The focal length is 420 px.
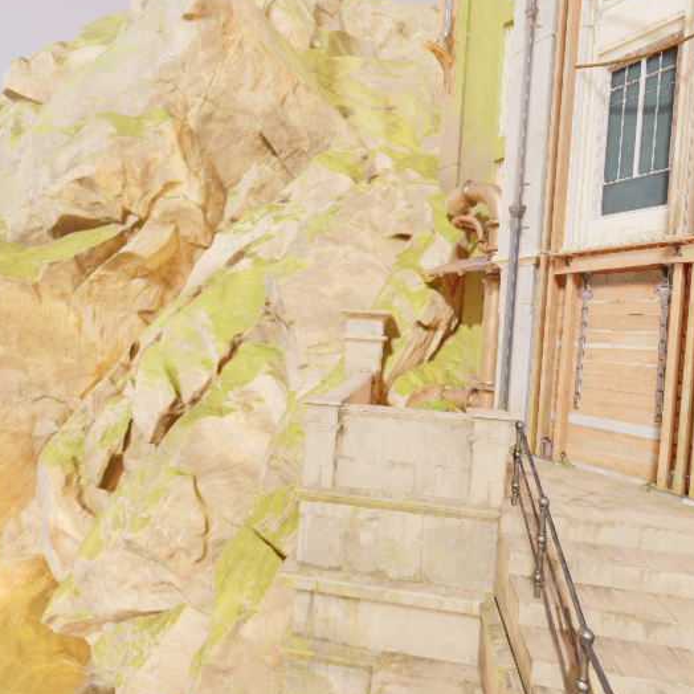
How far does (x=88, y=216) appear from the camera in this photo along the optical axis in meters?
15.1

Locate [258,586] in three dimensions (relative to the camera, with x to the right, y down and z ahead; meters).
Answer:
(-2.10, 5.70, 10.09)

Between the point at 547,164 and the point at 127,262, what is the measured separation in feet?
44.7

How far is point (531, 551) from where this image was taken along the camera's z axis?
4428 mm

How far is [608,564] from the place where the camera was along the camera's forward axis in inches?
167

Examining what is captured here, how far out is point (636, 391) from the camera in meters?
6.47

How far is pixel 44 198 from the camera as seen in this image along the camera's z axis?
15.2 meters

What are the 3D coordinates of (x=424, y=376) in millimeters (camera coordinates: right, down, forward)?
(2144, 830, 11686)

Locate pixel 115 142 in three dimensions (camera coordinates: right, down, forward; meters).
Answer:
(-7.93, -7.02, 14.64)

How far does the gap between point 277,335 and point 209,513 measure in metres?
5.54

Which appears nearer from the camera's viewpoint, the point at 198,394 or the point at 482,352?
the point at 482,352

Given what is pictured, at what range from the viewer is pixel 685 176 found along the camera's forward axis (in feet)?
19.9

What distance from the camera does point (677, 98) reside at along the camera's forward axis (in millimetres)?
6403

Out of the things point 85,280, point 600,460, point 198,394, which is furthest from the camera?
point 85,280

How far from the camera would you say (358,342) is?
1130 centimetres

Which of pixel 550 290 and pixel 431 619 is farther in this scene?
pixel 550 290

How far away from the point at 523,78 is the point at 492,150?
4768 millimetres

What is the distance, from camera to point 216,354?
43.0 feet

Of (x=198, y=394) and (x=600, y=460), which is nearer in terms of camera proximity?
(x=600, y=460)

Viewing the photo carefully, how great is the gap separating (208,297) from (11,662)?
487 inches

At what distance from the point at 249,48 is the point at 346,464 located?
17340mm

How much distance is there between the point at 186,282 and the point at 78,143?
5.93 m

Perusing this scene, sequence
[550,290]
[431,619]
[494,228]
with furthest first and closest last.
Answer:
[494,228], [550,290], [431,619]
